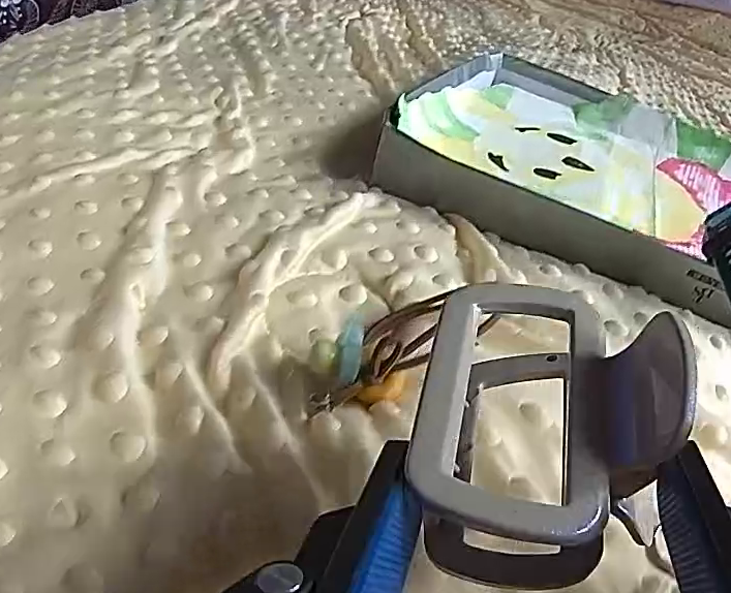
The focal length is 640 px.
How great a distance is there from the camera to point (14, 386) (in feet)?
0.587

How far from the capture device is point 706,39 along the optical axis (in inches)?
39.95

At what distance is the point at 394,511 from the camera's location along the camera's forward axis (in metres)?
0.104

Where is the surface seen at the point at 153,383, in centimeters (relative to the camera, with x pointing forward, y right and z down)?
(19.2, -6.8, 2.7)

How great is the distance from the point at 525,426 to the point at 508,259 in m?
0.116

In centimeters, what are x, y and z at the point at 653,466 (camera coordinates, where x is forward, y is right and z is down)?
(10.4, 5.1, 3.1)

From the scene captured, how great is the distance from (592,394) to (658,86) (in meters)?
0.702

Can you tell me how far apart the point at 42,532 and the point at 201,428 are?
0.187 feet

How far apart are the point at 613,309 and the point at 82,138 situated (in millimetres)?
274

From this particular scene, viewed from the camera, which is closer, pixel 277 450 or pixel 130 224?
pixel 277 450

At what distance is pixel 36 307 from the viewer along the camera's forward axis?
21.2 centimetres

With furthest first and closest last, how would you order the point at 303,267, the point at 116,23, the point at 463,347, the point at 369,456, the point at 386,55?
the point at 386,55 > the point at 116,23 > the point at 303,267 > the point at 369,456 > the point at 463,347

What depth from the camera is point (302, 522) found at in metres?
0.151

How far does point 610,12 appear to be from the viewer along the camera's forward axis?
1.066 metres

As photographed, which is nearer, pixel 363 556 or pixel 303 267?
pixel 363 556

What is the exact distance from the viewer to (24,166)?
0.272 metres

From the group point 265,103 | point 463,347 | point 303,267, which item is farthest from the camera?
point 265,103

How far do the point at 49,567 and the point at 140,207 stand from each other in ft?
0.560

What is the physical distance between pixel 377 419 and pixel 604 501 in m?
0.092

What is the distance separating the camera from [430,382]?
0.416ft

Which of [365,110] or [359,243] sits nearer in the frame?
[359,243]

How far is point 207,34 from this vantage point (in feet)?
1.532

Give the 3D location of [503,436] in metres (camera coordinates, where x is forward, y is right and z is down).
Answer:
(0.187, 0.041, 0.043)
